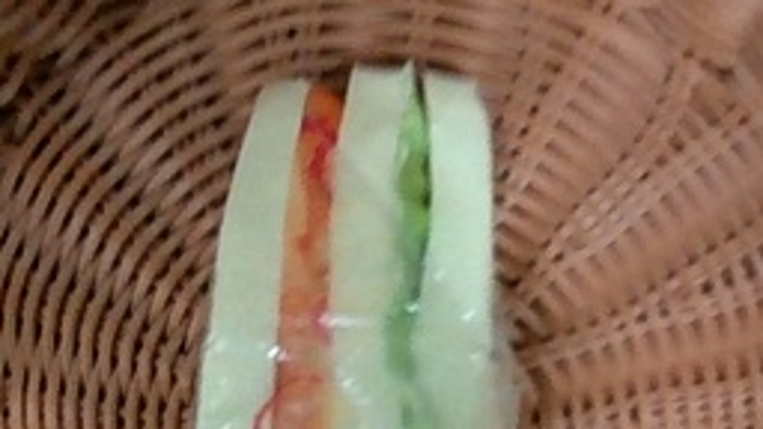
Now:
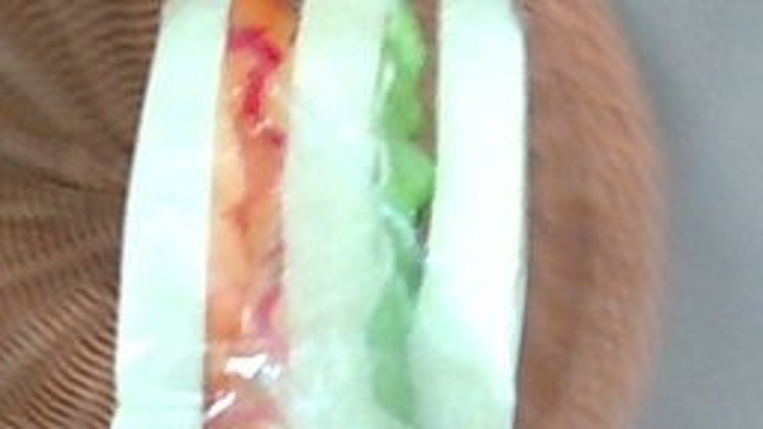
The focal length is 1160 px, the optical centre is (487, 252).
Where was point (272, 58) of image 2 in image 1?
moved
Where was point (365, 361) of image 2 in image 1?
moved
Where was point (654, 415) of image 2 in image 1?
out of view
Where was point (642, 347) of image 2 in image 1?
out of view
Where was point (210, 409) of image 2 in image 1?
moved
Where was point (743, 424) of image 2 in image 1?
out of view
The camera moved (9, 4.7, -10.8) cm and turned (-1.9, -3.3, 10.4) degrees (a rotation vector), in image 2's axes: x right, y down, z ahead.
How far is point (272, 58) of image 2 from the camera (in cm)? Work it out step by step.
In image 1: it moved, so can't triangulate
Depth ≈ 13.4 cm
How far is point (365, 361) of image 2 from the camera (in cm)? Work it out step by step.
In image 1: it moved, so can't triangulate
Depth ≈ 12.1 cm
